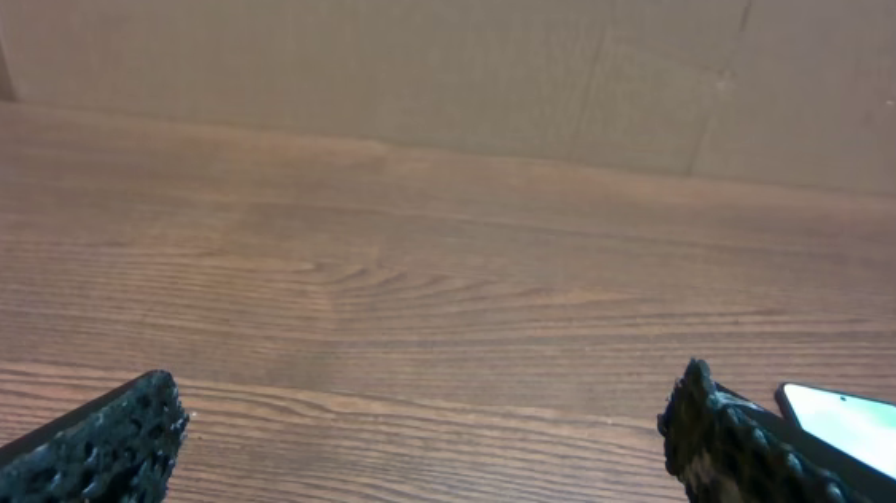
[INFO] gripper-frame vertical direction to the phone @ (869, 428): Down.
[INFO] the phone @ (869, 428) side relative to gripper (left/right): Right.
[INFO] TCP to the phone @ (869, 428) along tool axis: 14.8cm.
